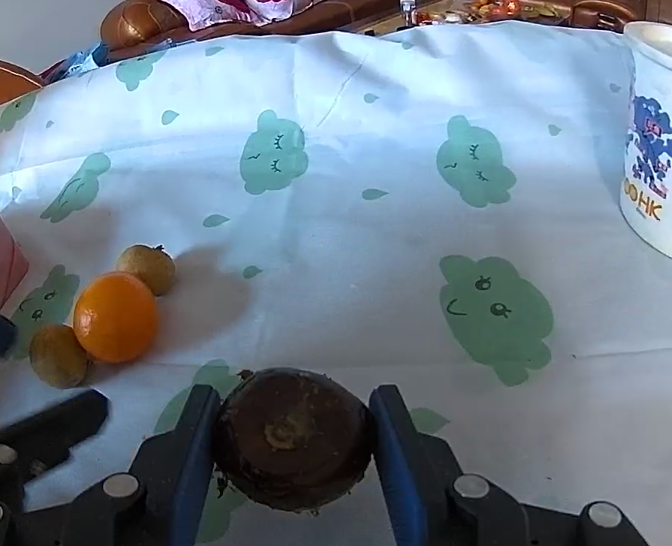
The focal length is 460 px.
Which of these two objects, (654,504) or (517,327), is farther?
(517,327)

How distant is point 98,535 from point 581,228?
0.749ft

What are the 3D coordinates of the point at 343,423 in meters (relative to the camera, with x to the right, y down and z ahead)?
(0.002, 0.035, 0.103)

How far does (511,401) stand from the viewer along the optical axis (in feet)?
0.475

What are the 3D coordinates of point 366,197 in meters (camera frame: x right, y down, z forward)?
(0.016, -0.040, 0.242)

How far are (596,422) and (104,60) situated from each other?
1.507 meters

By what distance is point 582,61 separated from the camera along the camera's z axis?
0.815 feet

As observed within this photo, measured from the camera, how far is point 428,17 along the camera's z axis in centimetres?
166.9

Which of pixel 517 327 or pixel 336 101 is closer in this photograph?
pixel 517 327

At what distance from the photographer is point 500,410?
143 mm

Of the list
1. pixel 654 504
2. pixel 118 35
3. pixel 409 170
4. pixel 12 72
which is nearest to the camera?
pixel 654 504

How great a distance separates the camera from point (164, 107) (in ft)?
0.981

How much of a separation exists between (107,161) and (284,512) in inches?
10.85

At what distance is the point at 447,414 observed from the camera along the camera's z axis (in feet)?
0.475

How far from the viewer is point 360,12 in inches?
97.26

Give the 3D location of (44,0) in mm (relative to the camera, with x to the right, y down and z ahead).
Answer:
(-1541, -1512, 1810)

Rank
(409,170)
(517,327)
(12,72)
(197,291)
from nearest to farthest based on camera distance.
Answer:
(517,327)
(197,291)
(409,170)
(12,72)

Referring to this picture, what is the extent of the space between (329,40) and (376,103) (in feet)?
0.222

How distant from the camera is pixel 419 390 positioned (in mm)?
153

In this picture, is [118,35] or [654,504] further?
[118,35]

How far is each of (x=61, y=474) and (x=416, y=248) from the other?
0.176 m

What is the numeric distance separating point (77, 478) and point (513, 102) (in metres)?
0.294

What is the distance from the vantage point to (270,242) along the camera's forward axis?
8.72 inches
